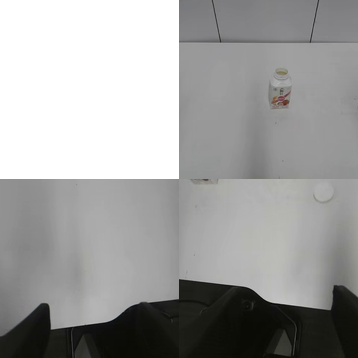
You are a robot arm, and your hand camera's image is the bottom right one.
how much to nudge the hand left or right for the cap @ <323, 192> right 7.8 centimetres
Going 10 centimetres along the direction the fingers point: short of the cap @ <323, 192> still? yes
